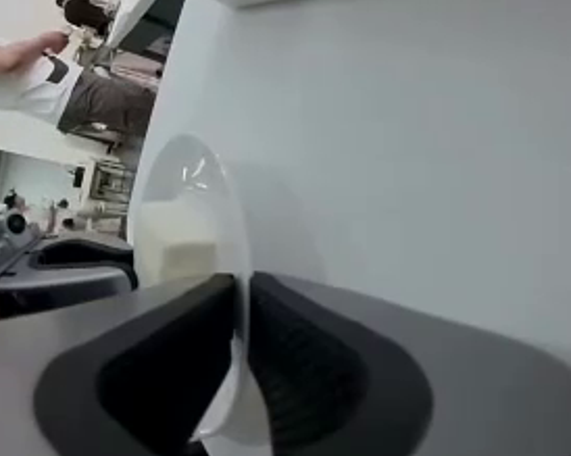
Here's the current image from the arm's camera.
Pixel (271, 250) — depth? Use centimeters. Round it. 15 centimeters.
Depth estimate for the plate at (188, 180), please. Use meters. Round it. 0.16 meters.
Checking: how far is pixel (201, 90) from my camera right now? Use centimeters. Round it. 24 centimeters.
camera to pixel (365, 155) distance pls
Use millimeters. 114 millimeters.
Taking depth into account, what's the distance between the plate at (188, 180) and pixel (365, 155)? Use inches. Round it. 4 inches.
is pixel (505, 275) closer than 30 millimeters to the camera No.
